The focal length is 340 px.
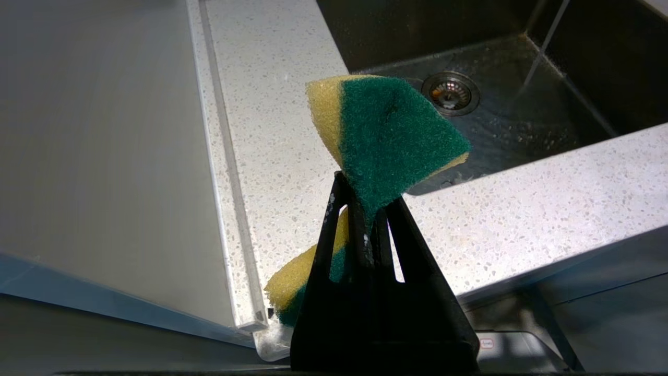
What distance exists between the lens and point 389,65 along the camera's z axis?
719 millimetres

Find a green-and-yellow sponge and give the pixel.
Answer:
(391, 130)

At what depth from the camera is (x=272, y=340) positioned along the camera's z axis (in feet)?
0.945
